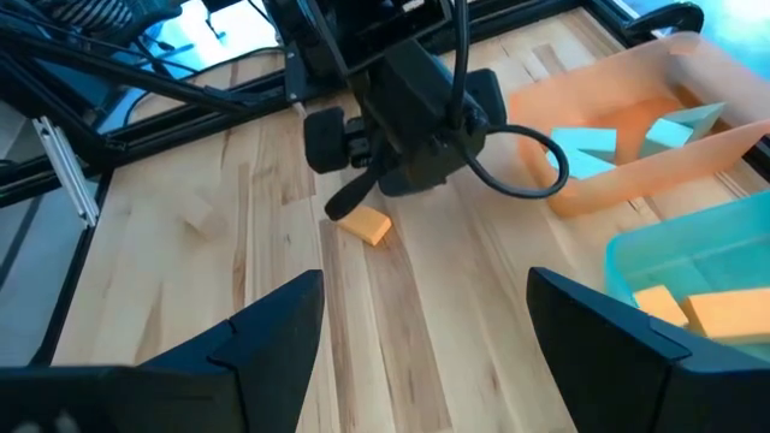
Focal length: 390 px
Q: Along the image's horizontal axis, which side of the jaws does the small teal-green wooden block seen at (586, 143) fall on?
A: right
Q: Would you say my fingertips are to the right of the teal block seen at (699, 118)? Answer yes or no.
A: no
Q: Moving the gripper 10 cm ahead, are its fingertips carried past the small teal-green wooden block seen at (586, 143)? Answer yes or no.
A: no
